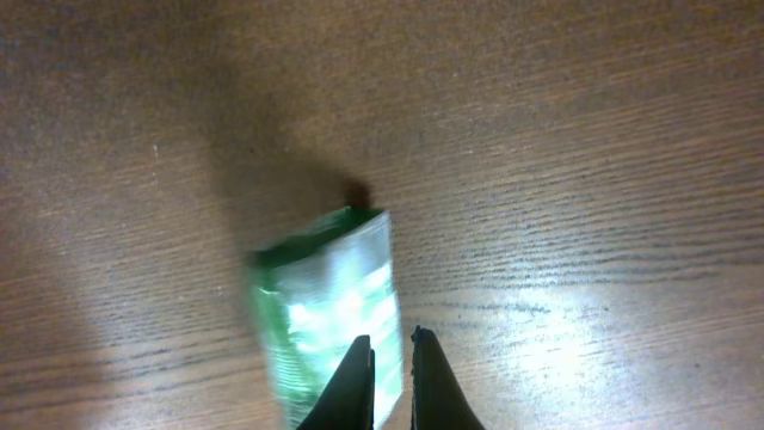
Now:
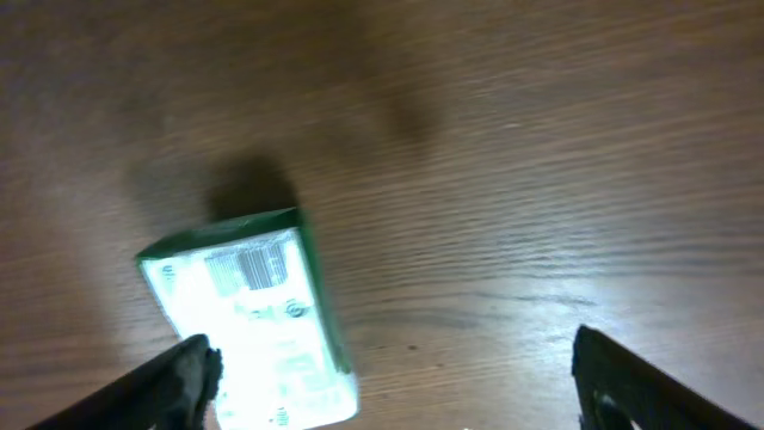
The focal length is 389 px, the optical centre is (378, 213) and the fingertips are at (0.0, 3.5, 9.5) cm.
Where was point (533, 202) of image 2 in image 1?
[488, 220]
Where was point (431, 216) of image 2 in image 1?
[400, 234]
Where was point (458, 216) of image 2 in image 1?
[425, 233]
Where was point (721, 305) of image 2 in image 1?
[657, 309]
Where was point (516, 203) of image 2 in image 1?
[474, 221]
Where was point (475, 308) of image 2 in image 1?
[443, 317]
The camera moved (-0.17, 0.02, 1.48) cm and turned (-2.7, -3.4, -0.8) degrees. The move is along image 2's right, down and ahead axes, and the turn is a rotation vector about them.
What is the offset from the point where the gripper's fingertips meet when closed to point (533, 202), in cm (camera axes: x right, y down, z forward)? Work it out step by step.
Match in image 1: (488, 220)
Lens distortion: small, but the point shifts too little to triangulate reliably
Depth by eye ≈ 14.6 cm
Right of the camera = (x − centre x) × depth ÷ focal length = (533 − 378) × 14.6 ÷ 389 = 5.8 cm
Down from the camera = (y − centre y) × depth ÷ focal length = (202 − 213) × 14.6 ÷ 389 = -0.4 cm
From the fingertips = (right, down, depth) − fingertips = (5.8, -0.4, 14.6) − (0.0, 3.5, 9.5) = (5.8, -3.9, 5.1) cm
If I closed now, would that point be between the fingertips? no
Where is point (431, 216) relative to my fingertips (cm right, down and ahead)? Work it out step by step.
Match in image 1: (400, 234)
Lens distortion: small
Corrected for the turn = (400, 234) rotated by (2.7, 3.4, 0.8) degrees = (423, 216)
Shift in x = 423 − 431 = -8 px, too small to triangulate
Depth by eye ≈ 14.9 cm
Right of the camera = (x − centre x) × depth ÷ focal length = (431 − 378) × 14.9 ÷ 389 = 2.0 cm
Down from the camera = (y − centre y) × depth ÷ focal length = (216 − 213) × 14.9 ÷ 389 = 0.1 cm
From the fingertips = (right, down, depth) − fingertips = (2.0, 0.1, 14.9) − (0.0, 3.5, 9.5) = (2.0, -3.4, 5.4) cm
If I closed now, would that point be between the fingertips? no
